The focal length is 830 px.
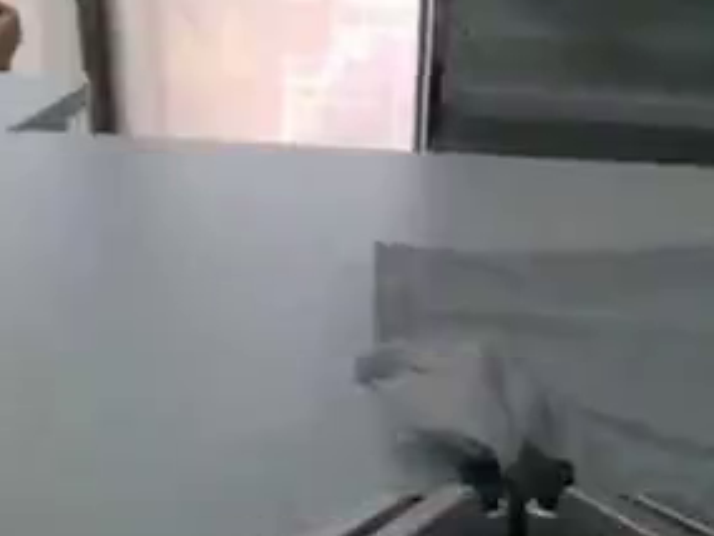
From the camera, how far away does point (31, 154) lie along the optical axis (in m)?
0.65

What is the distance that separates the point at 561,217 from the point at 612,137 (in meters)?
1.05

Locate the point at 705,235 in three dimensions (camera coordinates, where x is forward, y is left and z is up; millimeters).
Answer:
(530, -233, 22)

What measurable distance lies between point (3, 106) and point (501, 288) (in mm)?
529

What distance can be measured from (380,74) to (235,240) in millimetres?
1311

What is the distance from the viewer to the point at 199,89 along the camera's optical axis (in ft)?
6.03

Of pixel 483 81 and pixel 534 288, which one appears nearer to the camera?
pixel 534 288

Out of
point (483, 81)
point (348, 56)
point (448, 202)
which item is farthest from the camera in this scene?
point (348, 56)

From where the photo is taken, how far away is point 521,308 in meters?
0.42

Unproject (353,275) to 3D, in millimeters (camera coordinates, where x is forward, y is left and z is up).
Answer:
(470, 0, -4)

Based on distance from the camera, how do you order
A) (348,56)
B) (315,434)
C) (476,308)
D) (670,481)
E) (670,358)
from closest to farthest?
1. (670,481)
2. (315,434)
3. (670,358)
4. (476,308)
5. (348,56)

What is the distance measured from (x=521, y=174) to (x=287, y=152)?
0.608ft

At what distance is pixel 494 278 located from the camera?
1.482ft

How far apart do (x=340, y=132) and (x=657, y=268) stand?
140.4cm

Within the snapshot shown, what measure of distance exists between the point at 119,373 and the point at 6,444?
0.192ft

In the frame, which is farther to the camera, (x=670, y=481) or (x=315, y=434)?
(x=315, y=434)

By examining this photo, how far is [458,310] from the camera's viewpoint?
42.0cm

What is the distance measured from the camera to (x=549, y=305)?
0.42 metres

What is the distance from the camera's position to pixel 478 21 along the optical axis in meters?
1.51

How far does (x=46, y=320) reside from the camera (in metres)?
0.42

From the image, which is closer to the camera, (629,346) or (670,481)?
(670,481)

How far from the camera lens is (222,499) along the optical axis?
0.30 meters

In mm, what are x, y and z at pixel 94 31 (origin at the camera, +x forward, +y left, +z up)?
(1807, 539, 493)
